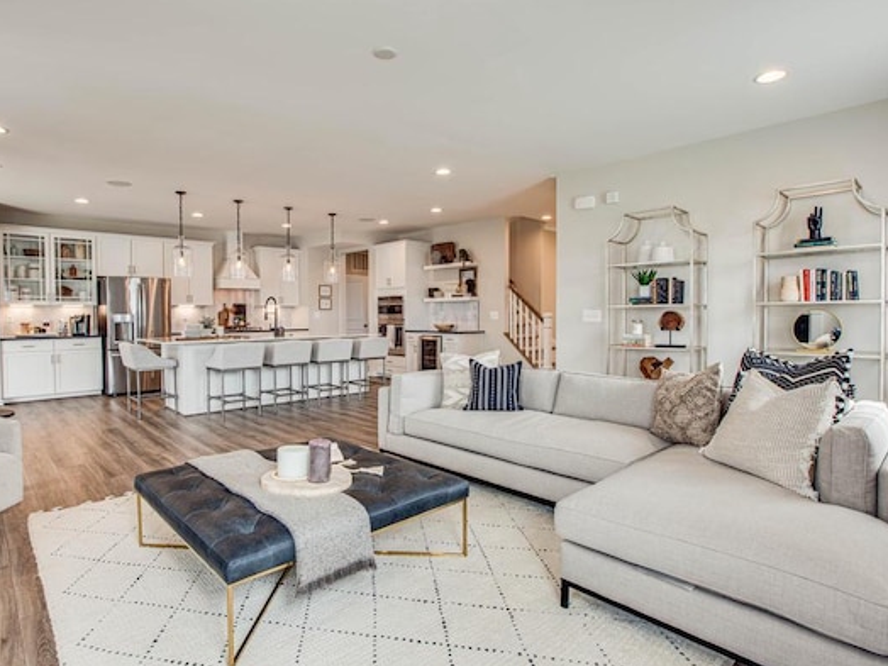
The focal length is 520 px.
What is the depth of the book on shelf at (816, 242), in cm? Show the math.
Endpoints: (794, 244), (835, 241)
Physical size ≈ 31.5 cm
Apparent size = √((835 - 794)² + (244 - 241)²) = 41 px
Depth = focal length × physical size / apparent size = 520 × 31.5 / 41 = 399.5 cm
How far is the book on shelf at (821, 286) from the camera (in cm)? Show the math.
Endpoints: (821, 268), (821, 301)
Physical size ≈ 25.6 cm
Apparent size = 301 - 268 = 33 px
Depth = focal length × physical size / apparent size = 520 × 25.6 / 33 = 403.4 cm
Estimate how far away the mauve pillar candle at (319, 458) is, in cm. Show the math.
Endpoints: (320, 438), (319, 483)
Physical size ≈ 20.9 cm
Apparent size = √((320 - 319)² + (483 - 438)²) = 45 px
Depth = focal length × physical size / apparent size = 520 × 20.9 / 45 = 241.5 cm
